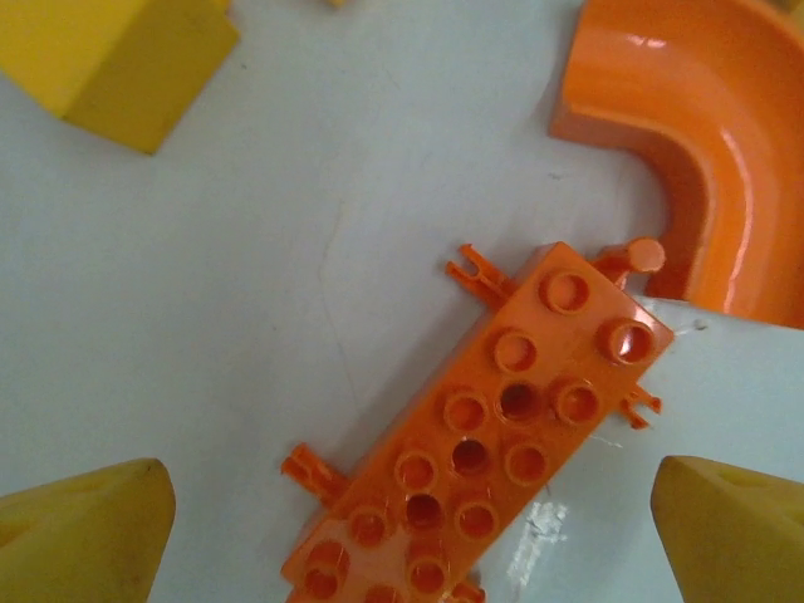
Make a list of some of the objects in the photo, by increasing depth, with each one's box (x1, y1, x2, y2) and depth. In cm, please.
- yellow toy block: [0, 0, 239, 153], 9.9 cm
- orange toy brick: [283, 239, 673, 603], 10.2 cm
- orange curved toy tube: [550, 0, 804, 328], 10.4 cm

